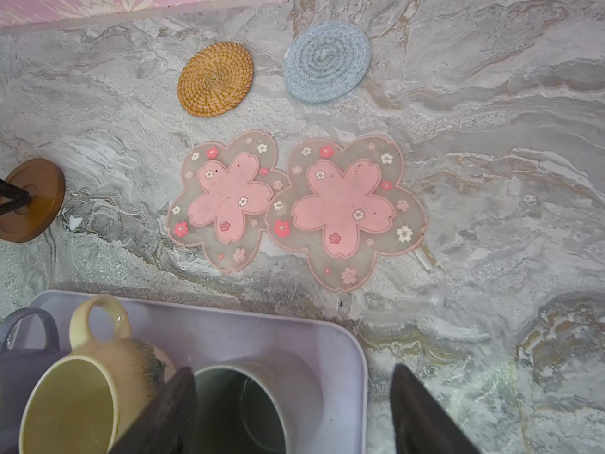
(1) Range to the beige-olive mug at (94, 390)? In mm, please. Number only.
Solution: 266
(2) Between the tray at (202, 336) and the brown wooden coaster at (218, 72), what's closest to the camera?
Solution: tray
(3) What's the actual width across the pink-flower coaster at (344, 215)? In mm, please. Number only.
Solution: 143
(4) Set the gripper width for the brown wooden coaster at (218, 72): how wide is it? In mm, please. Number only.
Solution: 106
